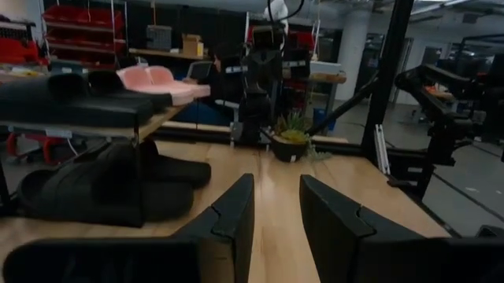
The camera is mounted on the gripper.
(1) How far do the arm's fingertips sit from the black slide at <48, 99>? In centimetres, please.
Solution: 36.5 cm
